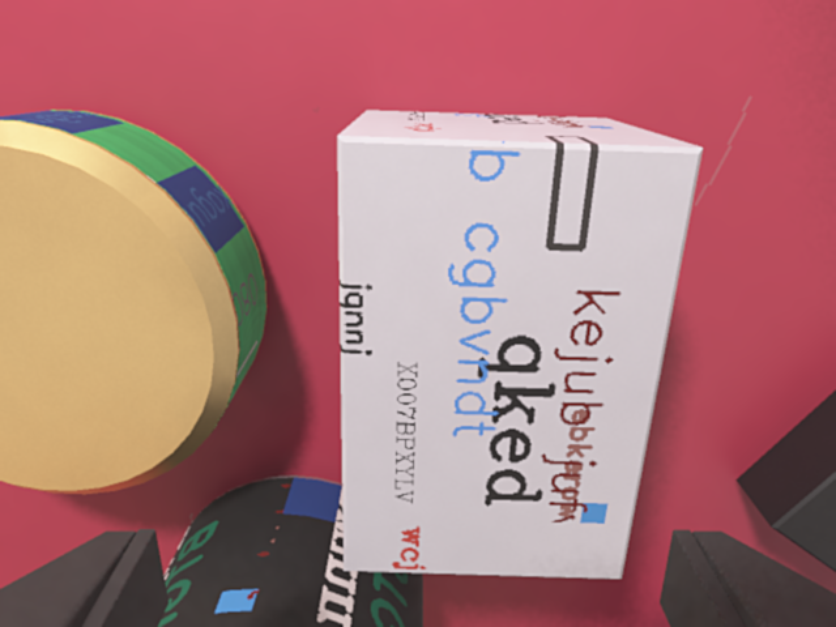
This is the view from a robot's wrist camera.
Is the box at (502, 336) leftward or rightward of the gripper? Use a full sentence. The side of the gripper that the box at (502, 336) is on is the right.
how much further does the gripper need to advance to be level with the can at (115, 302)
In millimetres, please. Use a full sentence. Looking down the gripper's axis, the fingertips are behind the can at (115, 302) by 52 mm.
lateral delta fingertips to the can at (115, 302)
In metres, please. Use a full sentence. With respect to the gripper tips, the lateral displacement of the can at (115, 302) is 0.060 m left.
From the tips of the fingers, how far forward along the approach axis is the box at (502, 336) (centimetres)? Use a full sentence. Only counting the approach direction, the box at (502, 336) is forward of the fingertip plane by 2.9 cm.
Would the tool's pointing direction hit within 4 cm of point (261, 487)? no
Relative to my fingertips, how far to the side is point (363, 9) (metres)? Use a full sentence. The side offset from the fingertips to point (363, 9) works out to 0.011 m left.
